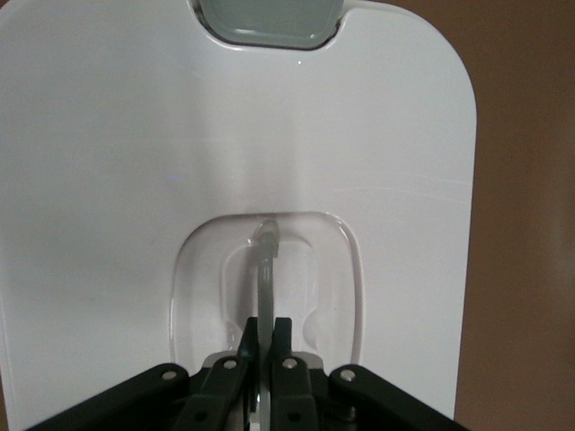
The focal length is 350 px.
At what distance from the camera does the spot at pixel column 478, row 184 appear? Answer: The depth is 0.379 m.
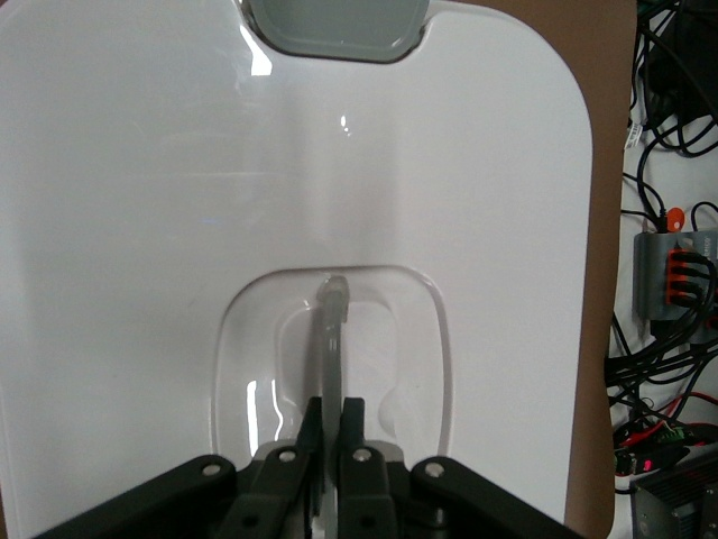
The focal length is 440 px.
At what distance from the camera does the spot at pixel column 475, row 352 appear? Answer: The depth is 0.189 m.
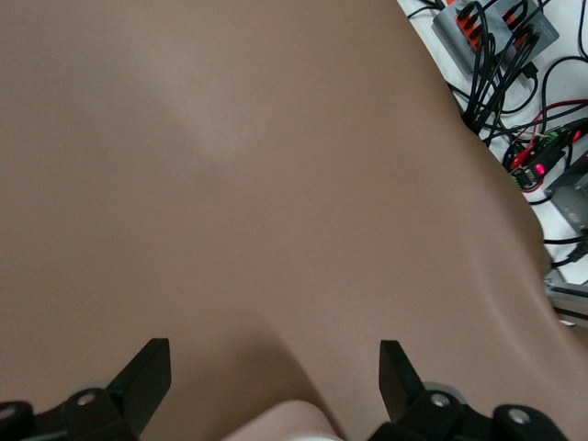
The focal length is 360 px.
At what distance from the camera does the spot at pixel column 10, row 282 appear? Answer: The depth is 0.430 m.
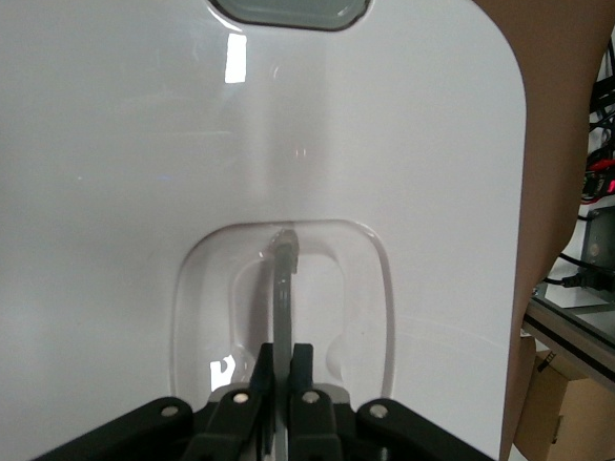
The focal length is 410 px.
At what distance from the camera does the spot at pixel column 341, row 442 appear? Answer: The depth is 0.096 m.
